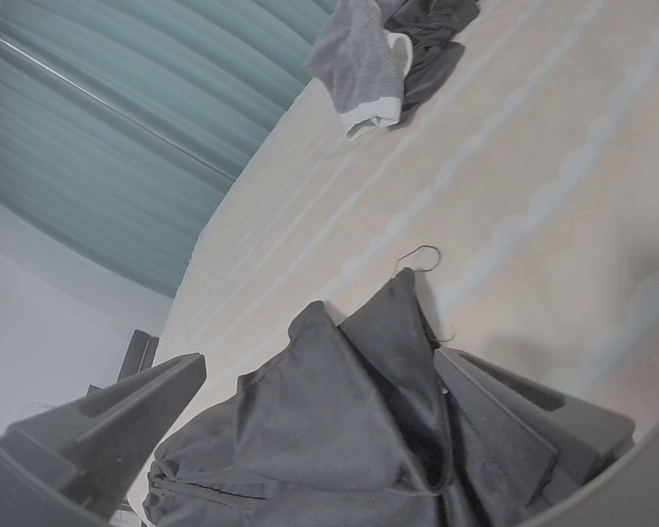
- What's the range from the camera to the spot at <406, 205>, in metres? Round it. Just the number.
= 0.20
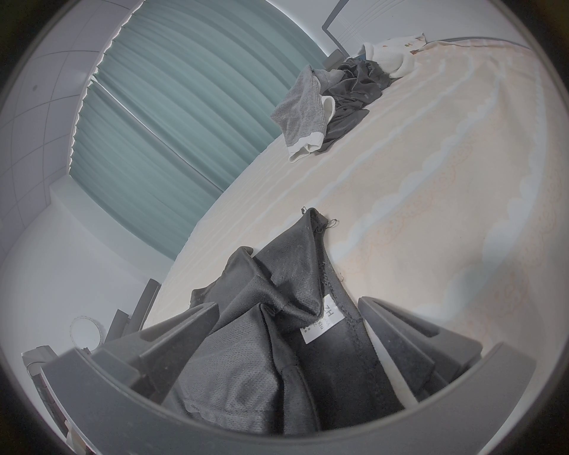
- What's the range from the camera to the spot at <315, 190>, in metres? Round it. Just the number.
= 0.19
